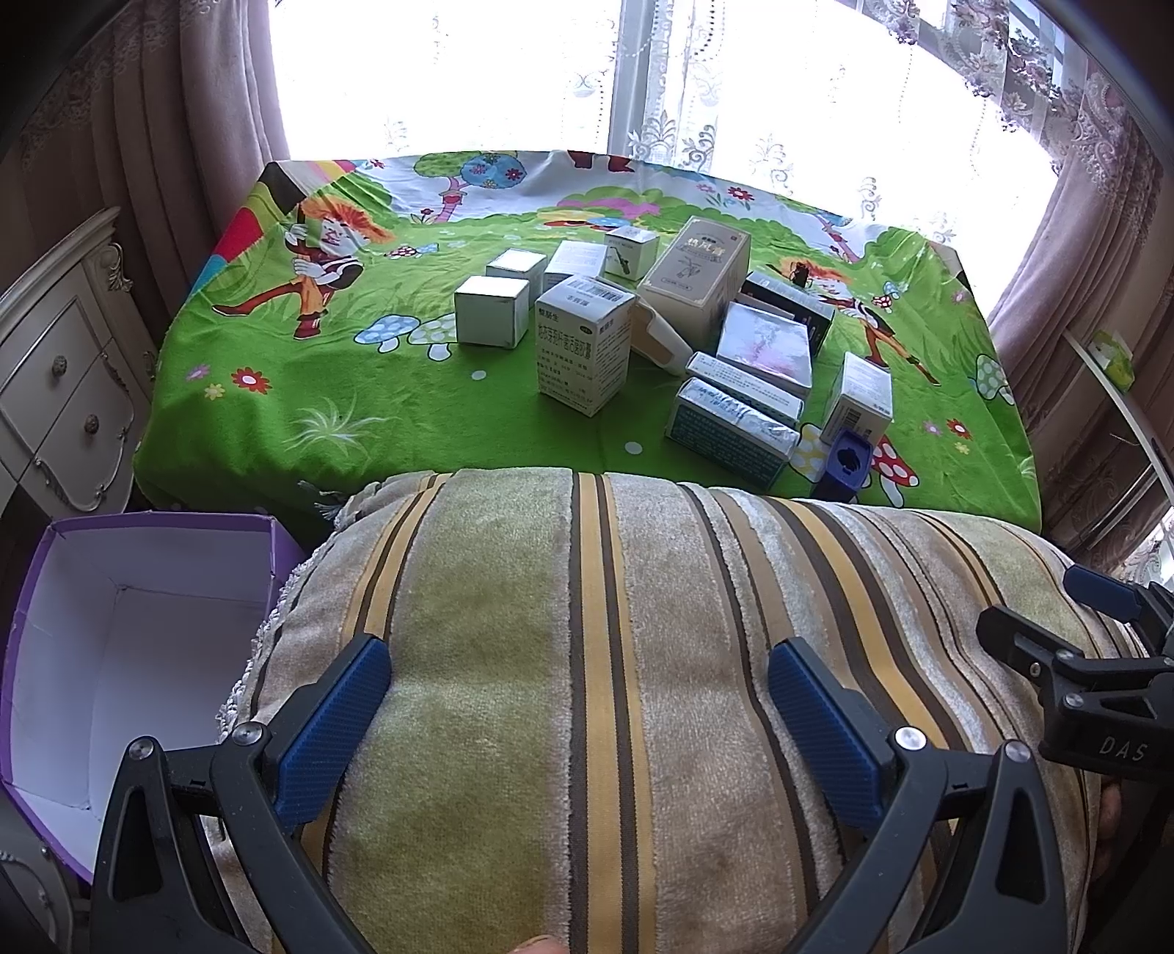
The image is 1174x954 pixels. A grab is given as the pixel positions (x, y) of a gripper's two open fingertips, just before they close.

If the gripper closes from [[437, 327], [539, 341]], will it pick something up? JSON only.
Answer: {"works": true}

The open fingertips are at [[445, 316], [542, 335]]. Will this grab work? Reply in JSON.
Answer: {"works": true}

